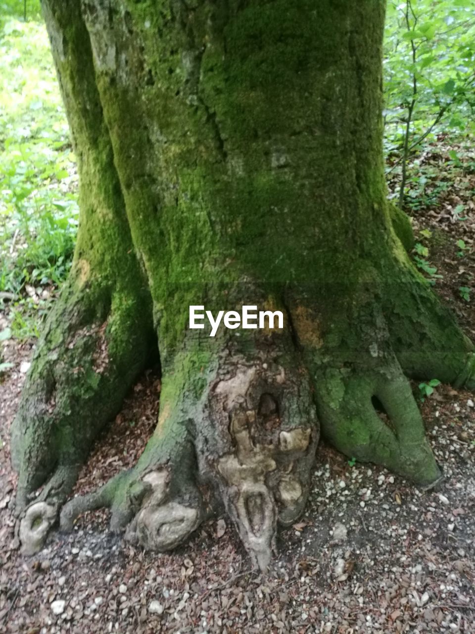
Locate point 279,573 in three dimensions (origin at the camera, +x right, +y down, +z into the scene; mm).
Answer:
(185, 1121, 2020)

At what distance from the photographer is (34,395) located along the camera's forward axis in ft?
8.13

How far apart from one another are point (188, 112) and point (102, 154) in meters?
0.63

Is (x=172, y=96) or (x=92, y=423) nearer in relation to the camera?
(x=172, y=96)

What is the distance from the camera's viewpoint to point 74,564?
7.03 feet

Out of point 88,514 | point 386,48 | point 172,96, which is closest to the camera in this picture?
point 172,96

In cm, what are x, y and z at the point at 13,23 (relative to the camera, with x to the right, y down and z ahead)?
(-253, -331, 520)

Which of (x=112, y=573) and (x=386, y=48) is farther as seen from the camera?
(x=386, y=48)

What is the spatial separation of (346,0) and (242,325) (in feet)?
4.64

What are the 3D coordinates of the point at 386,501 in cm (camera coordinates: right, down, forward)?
(70, 87, 218)

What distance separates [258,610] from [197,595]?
0.27 m

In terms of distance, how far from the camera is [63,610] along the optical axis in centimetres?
202

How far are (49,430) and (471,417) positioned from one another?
2.23 metres

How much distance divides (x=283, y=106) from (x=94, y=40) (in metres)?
0.89

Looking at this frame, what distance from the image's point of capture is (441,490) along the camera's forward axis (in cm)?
221

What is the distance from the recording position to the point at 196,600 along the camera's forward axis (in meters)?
1.99

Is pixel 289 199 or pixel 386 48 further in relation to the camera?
pixel 386 48

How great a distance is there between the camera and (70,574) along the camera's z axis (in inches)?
83.2

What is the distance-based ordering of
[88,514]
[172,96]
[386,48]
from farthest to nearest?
[386,48]
[88,514]
[172,96]

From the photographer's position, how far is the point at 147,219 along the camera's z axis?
2.24 meters

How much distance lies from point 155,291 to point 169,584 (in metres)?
1.36

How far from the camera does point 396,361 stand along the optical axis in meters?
2.38

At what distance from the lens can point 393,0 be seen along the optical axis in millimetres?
3729
